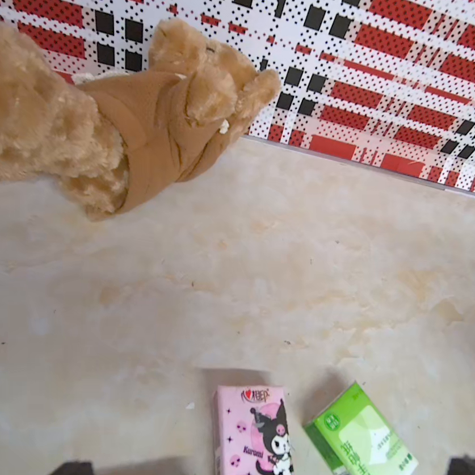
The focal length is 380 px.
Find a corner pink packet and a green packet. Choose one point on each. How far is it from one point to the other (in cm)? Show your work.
Corner pink packet: at (253, 453), depth: about 25.9 cm
Green packet: at (370, 460), depth: about 28.0 cm
Gap in the image plane: about 8.7 cm
Depth gap = 28.0 - 25.9 = 2.1 cm
Straight-line distance = sqrt(gap in the image plane^2 + depth gap^2) = sqrt(8.7^2 + 2.1^2) = 8.9 cm
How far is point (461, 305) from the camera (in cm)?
43.8
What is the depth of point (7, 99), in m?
0.204
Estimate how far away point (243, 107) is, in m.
0.361
